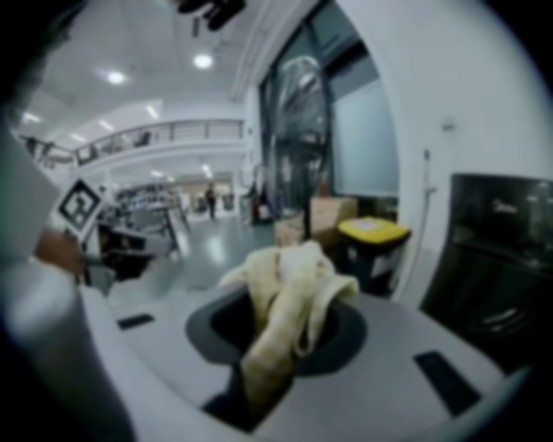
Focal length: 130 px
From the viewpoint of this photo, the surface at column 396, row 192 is 1.0 meters away.
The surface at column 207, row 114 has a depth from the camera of 3.7 meters.
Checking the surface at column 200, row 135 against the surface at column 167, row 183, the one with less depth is the surface at column 200, row 135.
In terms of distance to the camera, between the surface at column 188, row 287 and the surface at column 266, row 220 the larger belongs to the surface at column 266, row 220.
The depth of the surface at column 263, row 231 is 2.7 meters.
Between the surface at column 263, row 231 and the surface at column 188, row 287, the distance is 1.8 meters.
